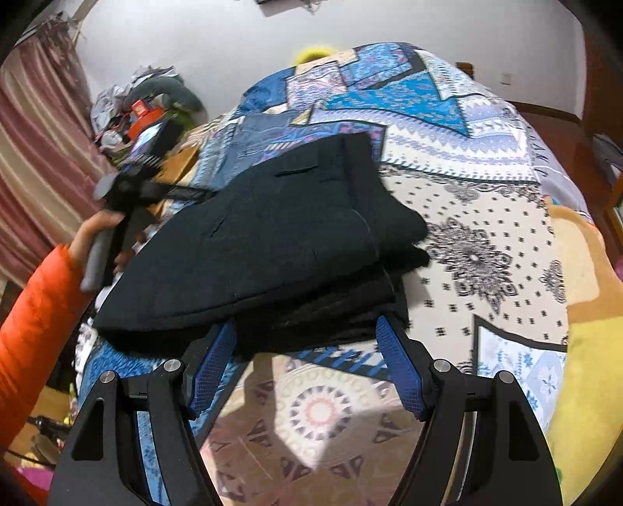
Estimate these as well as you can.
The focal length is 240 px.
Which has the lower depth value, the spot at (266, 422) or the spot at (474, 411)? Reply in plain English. It's the spot at (474, 411).
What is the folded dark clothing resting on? The folded dark clothing is resting on a bed with a patchwork-patterned cover.
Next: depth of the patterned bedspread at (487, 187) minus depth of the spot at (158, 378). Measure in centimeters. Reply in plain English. Around 16.5 cm deeper.
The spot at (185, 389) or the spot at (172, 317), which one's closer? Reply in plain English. the spot at (185, 389)
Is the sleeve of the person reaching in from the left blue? No, the sleeve is bright orange.
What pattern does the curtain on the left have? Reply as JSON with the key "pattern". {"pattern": "stripes"}
